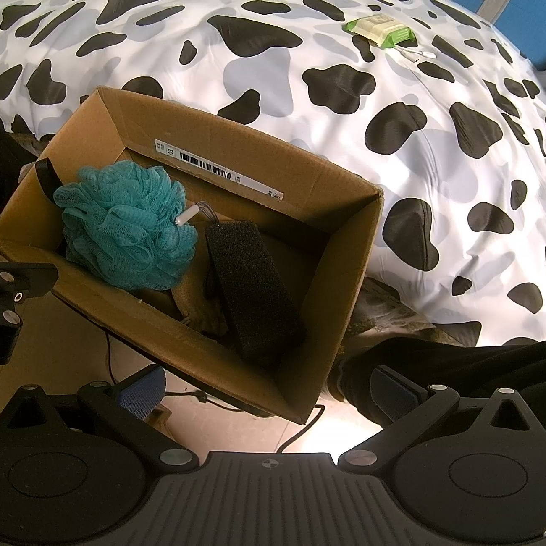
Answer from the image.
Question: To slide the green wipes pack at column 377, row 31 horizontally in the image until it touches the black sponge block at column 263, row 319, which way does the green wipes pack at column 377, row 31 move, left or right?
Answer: Left.

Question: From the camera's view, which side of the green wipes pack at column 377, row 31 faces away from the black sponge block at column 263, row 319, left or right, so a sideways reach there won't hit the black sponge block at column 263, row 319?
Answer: Right.

